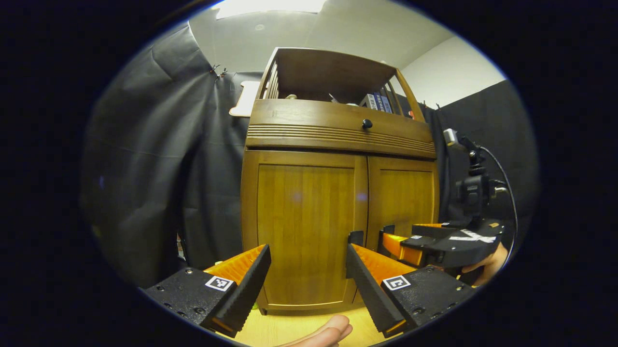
Operator: How far does the round knob at pixel (x=367, y=124) lie from the point of view of this shot? Report lengths in mm. Leave out the unit.
Robot: 317
Operator: Which one is farther, camera-wise: the spot at pixel (x=206, y=220) or the spot at pixel (x=379, y=166)?
Robot: spot at pixel (x=206, y=220)
Operator: Between the spot at pixel (x=253, y=113) and the spot at pixel (x=239, y=224), which is further from where the shot was taken?
Robot: spot at pixel (x=239, y=224)
